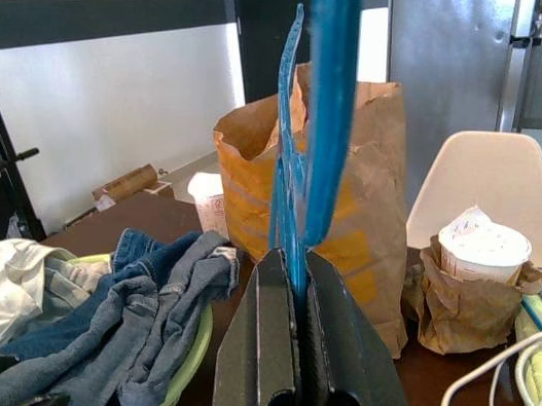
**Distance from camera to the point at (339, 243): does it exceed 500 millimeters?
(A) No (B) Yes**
A

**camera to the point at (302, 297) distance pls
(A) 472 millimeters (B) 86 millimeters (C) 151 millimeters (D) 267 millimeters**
B

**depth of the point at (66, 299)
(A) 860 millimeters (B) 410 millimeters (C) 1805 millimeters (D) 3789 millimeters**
B

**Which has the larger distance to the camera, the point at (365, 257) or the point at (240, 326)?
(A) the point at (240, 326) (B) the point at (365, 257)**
B

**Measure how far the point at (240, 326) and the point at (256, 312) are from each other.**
4 millimeters

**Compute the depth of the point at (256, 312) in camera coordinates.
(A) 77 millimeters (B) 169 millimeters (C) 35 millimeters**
A

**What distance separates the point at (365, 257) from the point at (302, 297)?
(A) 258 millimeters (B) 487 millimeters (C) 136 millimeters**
A

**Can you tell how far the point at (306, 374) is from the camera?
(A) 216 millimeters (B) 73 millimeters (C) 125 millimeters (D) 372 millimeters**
B

